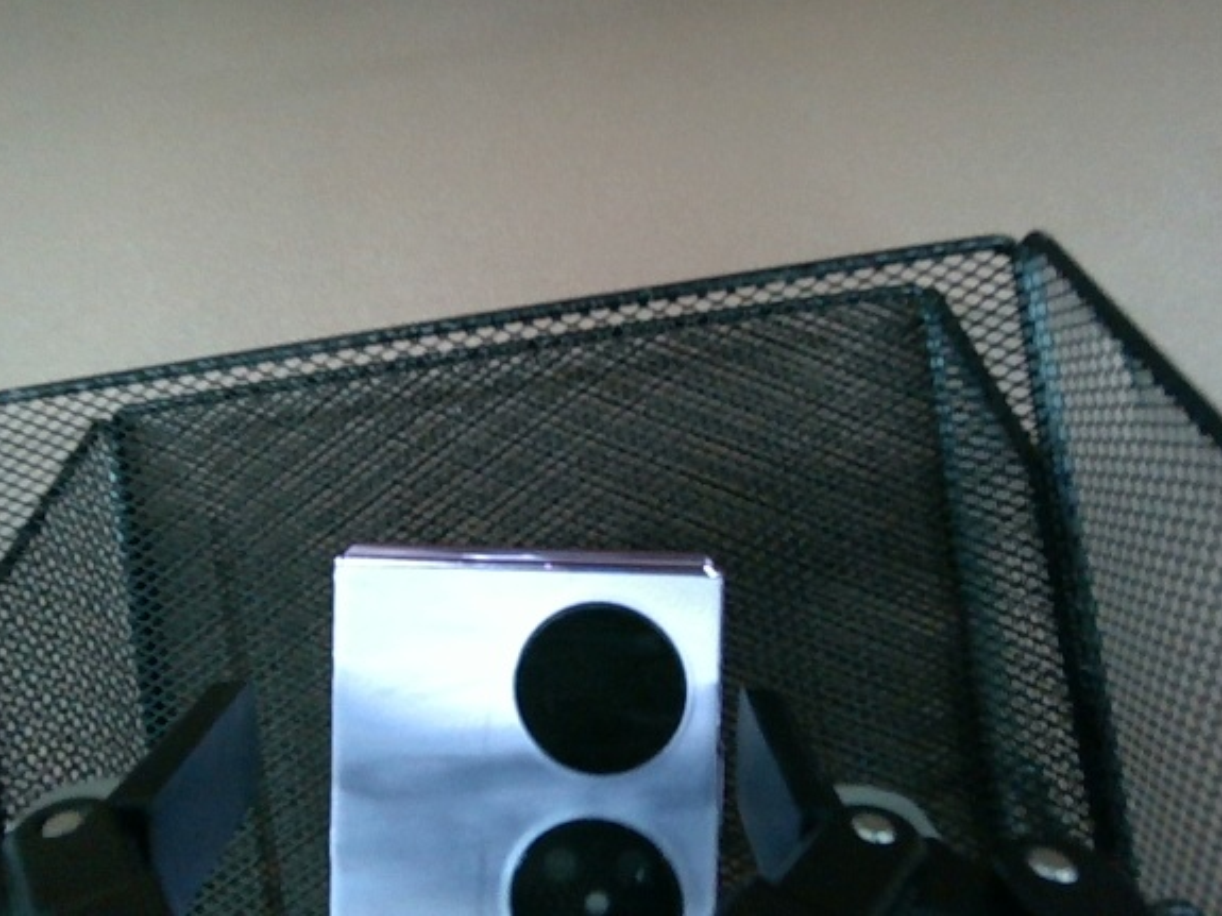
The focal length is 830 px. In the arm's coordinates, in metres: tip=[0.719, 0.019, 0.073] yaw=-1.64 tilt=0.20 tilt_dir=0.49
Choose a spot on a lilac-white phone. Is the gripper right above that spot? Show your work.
Lilac-white phone: pixel (521, 749)
Where the gripper would land: (503, 708)
Error right in the picture ≈ 0.005 m
Error up in the picture ≈ -0.004 m
Picture right, in the arm's axes = (cos(yaw), sin(yaw)) = (cos(-1.64), sin(-1.64)) = (-0.069, -0.998)
Picture up, in the arm's axes = (-sin(yaw), cos(yaw)) = (0.998, -0.069)
Move = error right × picture right + error up × picture up = 0.005 × (-0.069, -0.998) + (-0.004) × (0.998, -0.069) = (-0.004, -0.005) m
New position = tip + move = (0.719, 0.019) + (-0.004, -0.005) = (0.715, 0.014) m
Distance to move = √((-0.004)² + (-0.005)²) = 0.006 m
Lined up (within 0.02 m)? 0.006 < 0.02, so yes
